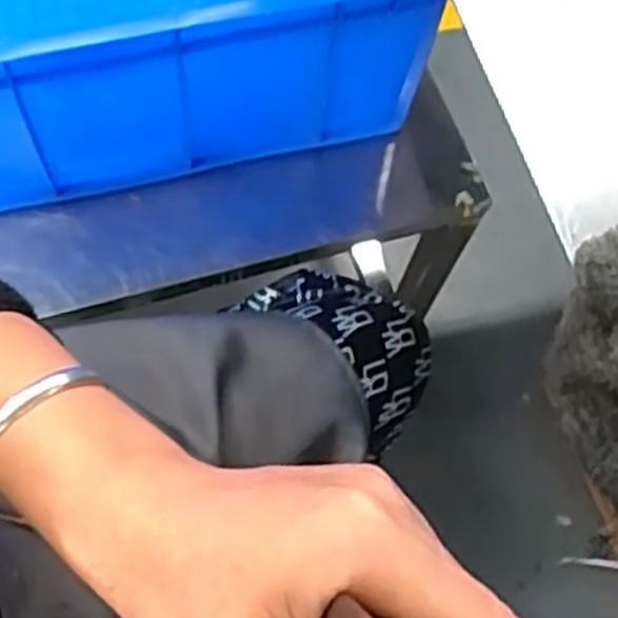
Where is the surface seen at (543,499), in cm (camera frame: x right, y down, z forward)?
(30.4, 24.5, 117.6)

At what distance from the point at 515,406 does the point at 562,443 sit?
3.02 inches

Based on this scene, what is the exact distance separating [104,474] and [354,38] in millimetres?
449

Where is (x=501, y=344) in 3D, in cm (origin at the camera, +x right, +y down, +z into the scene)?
(27.2, 4.7, 124.5)

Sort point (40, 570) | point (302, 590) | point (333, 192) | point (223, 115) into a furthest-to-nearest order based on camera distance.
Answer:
1. point (333, 192)
2. point (223, 115)
3. point (40, 570)
4. point (302, 590)

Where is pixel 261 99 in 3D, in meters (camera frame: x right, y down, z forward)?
(-0.038, -0.170, 0.660)

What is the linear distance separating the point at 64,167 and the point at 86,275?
9.2 centimetres

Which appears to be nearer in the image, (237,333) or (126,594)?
(126,594)

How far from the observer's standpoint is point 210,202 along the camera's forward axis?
0.726 metres

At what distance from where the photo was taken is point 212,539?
22.6cm

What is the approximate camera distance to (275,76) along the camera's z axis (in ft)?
2.087

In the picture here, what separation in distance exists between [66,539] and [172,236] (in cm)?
48.9

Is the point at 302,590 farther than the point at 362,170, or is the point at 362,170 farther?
the point at 362,170

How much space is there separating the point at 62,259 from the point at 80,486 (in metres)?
0.474

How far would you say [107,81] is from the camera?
1.897 ft

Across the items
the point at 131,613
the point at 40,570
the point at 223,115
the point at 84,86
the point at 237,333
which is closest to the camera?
the point at 131,613

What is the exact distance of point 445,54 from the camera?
4.537ft

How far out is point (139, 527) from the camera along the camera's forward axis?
23.8 centimetres

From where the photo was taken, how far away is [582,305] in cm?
25.1

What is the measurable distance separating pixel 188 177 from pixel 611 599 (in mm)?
797

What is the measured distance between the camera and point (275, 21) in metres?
0.567

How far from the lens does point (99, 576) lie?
243 millimetres
